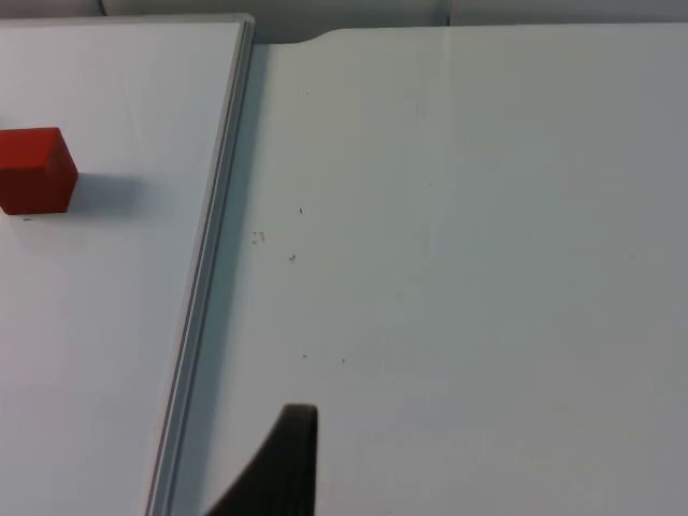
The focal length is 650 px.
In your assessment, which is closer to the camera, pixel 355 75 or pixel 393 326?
pixel 393 326

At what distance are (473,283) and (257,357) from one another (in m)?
0.168

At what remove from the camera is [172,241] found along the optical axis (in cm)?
52.1

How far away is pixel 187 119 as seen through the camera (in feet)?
2.036

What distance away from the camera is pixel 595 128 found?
23.38 inches

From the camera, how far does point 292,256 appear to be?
514 millimetres

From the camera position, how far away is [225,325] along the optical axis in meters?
0.474

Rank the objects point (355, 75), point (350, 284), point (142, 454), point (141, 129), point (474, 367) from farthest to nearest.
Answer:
point (355, 75) → point (141, 129) → point (350, 284) → point (474, 367) → point (142, 454)

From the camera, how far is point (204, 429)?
421 mm

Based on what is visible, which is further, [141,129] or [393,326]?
[141,129]

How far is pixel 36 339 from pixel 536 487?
0.348 meters

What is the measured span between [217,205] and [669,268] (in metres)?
0.354

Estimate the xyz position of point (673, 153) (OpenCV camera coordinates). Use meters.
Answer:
(0.283, -0.106, 0.568)

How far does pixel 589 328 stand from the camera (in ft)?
1.499

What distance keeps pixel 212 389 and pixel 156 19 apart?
1.603 feet

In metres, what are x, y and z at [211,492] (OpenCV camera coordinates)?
(-0.079, 0.129, 0.394)

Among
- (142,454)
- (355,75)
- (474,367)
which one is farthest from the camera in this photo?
(355,75)

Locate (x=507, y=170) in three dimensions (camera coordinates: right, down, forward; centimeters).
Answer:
(14.2, -9.2, 56.5)

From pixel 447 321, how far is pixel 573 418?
0.104 m

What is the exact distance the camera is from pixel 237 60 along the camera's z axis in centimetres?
67.9

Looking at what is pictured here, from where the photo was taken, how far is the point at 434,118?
0.615m

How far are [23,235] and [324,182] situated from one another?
0.814 ft

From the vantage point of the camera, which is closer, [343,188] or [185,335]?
[185,335]
